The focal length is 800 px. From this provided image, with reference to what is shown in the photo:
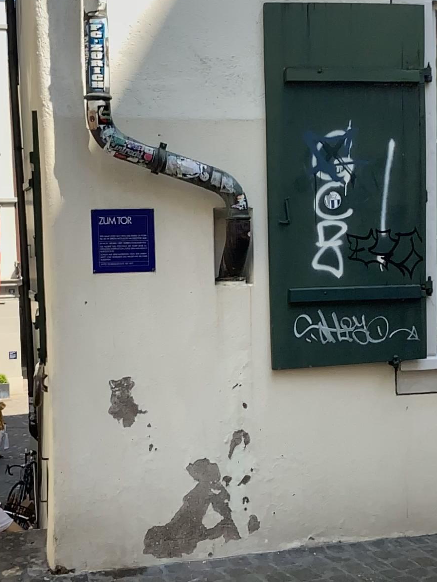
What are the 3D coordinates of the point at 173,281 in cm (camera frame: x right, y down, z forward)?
(-20, -4, 357)

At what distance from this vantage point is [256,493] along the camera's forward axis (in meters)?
3.72

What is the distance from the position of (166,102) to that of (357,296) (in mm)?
1250

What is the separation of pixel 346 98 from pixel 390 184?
17.7 inches

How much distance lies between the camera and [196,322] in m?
3.60

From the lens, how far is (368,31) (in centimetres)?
370

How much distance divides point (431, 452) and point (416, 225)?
114cm

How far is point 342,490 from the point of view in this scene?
12.7 feet

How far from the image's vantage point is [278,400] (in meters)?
3.73

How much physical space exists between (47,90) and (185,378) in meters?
1.39

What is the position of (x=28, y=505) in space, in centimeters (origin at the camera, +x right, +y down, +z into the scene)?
(-111, 125, 462)

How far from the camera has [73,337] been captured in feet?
11.4

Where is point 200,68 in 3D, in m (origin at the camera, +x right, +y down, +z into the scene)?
(-0.08, -0.99, 3.56)

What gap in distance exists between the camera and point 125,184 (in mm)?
3489

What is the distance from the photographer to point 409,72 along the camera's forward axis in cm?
376

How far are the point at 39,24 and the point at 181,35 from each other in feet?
2.02

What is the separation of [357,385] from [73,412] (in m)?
1.36

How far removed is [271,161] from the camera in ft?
12.0
